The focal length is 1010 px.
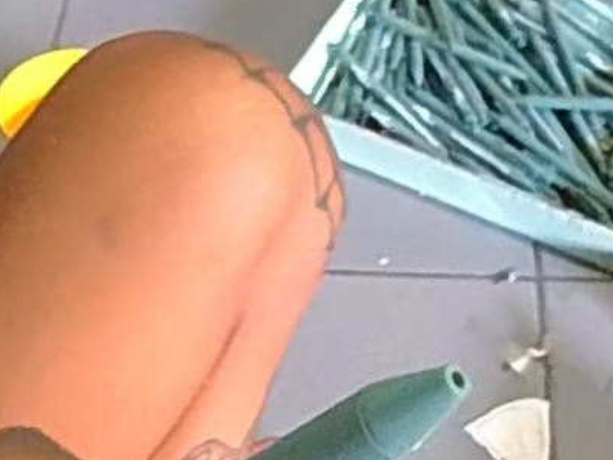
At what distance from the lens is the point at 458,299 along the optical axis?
2.438ft

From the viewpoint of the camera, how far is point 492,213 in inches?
29.86

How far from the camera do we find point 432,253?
0.760 metres

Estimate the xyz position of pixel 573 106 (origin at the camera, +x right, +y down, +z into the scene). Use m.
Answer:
(0.214, -0.098, 0.789)

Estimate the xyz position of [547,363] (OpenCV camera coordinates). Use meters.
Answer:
(0.172, 0.095, 0.708)

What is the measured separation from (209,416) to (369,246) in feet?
1.320

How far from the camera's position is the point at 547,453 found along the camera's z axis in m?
0.669

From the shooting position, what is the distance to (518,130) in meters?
0.786

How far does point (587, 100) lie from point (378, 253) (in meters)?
0.211

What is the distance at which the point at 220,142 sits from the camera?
1.099 feet

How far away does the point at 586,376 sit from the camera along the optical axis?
705 millimetres

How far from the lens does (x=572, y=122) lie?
31.05 inches

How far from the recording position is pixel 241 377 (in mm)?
374

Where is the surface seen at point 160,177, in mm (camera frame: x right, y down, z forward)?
(-46, -17, 336)
